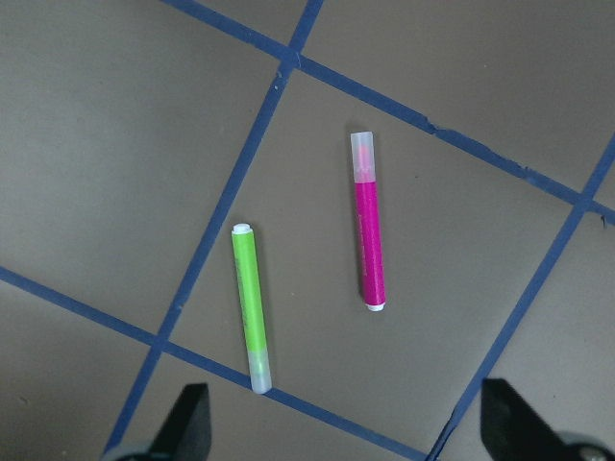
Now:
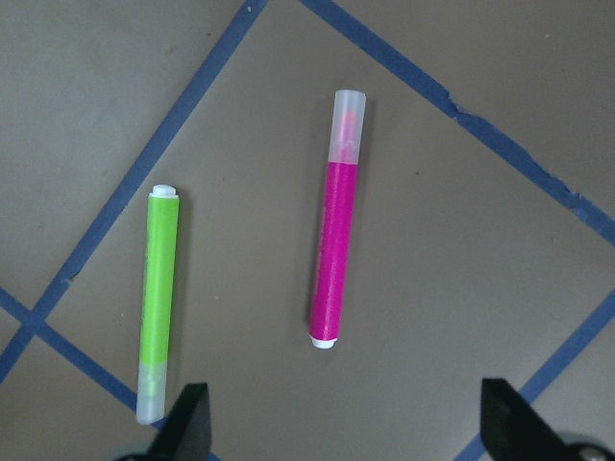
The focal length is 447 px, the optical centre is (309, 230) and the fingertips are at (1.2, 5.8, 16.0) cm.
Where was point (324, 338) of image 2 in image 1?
[377, 303]
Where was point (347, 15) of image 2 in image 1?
[346, 79]
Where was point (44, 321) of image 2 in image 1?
[167, 340]
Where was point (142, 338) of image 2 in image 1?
[247, 334]
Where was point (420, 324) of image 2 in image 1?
[438, 279]
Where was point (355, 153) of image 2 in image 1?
[372, 173]
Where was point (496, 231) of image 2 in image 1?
[477, 204]
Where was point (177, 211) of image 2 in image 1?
[253, 240]
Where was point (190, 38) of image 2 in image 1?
[237, 116]
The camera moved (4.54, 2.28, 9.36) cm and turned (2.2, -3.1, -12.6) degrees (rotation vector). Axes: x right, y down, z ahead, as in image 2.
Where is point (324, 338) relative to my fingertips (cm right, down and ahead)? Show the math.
Match in image 1: (377, 303)
Lens distortion: small
Corrected for the turn = (377, 303) rotated by (-2.2, 3.1, 12.6) degrees = (383, 337)
Parallax in x = 383 - 324 = 59 px
Pixels from centre = 383 - 309 = 74 px
Depth = (focal length * move right - pixels from centre * move ahead) / parallax = (447 * 4.54 - 74 * 9.36) / 59 = (2029.38 - 692.64) / 59 = 1336.74 / 59 = 22.7 cm
Right of the camera = (x - centre x) * depth / focal length = (324 - 309) * 22.7 / 447 = 0.8 cm
Down from the camera = (y - centre y) * depth / focal length = (338 - 230) * 22.7 / 447 = 5.5 cm
Offset = (right, down, depth) - fingertips = (0.8, 5.5, 22.7) - (1.2, 5.8, 16.0) = (-0.4, -0.3, 6.7) cm
Would the fingertips close on that exact spot? no
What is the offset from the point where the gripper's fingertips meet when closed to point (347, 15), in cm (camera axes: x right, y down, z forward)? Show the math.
Match in image 1: (346, 79)
Lens distortion: small
Corrected for the turn = (346, 79) rotated by (-2.2, 3.1, 12.6) degrees = (400, 111)
Parallax in y = 111 - 15 = 96 px
Pixels from centre = 111 - 230 = -119 px
Depth = (focal length * move down - pixels from centre * move ahead) / parallax = (447 * 2.28 - (-119) * 9.36) / 96 = (1019.16 - (-1113.84)) / 96 = 2133 / 96 = 22.2 cm
Right of the camera = (x - centre x) * depth / focal length = (347 - 309) * 22.2 / 447 = 1.9 cm
Down from the camera = (y - centre y) * depth / focal length = (15 - 230) * 22.2 / 447 = -10.7 cm
Offset = (right, down, depth) - fingertips = (1.9, -10.7, 22.2) - (1.2, 5.8, 16.0) = (0.7, -16.5, 6.2) cm
Would the fingertips close on that exact spot? no
